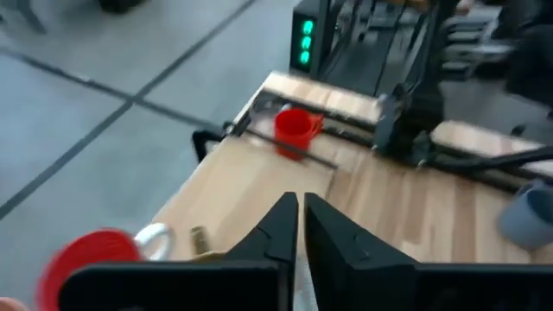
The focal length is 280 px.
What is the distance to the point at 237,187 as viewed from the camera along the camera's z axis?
0.425 metres

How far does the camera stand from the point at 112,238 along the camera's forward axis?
261mm

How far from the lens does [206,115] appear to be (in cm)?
189.0

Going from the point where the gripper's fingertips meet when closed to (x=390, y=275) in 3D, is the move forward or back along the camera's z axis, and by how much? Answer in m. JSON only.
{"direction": "back", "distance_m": 0.068}

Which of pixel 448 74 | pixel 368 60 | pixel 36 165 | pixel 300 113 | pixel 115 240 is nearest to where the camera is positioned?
pixel 115 240

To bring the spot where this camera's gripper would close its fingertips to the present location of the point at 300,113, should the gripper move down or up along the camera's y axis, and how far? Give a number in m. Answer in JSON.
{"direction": "up", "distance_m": 0.115}

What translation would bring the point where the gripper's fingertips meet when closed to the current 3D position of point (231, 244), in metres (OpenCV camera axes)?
(-0.073, 0.097, 0.262)

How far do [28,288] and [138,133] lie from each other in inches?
37.41

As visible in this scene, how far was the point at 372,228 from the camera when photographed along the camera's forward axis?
54.7cm

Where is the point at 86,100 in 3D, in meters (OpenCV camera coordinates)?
(-1.363, -0.408, 1.973)

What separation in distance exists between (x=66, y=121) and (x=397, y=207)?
2.122m

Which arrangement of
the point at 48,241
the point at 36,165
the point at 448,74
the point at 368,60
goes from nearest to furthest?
the point at 448,74 → the point at 48,241 → the point at 36,165 → the point at 368,60

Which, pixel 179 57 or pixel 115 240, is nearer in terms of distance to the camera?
pixel 115 240

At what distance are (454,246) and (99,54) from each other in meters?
2.726

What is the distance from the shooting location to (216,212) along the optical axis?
1.308 feet

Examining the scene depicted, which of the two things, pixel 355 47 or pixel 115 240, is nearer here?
pixel 115 240

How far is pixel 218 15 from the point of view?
2.775 m

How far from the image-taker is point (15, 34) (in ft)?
7.918

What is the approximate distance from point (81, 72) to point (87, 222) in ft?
4.390

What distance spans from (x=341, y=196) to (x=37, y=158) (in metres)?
1.923

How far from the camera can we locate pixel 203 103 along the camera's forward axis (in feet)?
6.446

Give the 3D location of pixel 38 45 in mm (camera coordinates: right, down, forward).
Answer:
(-2025, -950, 2339)

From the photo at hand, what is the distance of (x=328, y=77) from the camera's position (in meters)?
2.049

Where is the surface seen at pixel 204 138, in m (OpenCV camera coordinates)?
(-0.167, -0.044, 0.634)

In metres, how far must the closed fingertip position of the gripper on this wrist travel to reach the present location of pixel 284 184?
0.322

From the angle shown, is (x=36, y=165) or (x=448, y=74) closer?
(x=448, y=74)

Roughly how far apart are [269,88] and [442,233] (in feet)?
1.763
